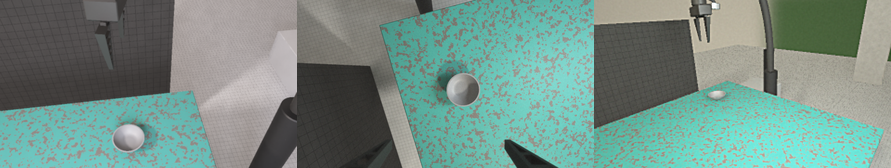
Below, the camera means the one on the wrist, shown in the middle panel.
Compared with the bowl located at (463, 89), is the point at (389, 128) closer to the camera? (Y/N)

N

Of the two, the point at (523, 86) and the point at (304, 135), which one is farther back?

The point at (304, 135)

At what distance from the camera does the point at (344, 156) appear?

Roughly 63 cm

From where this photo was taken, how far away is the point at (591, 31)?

Roughly 39 cm

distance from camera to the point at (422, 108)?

Roughly 39 cm

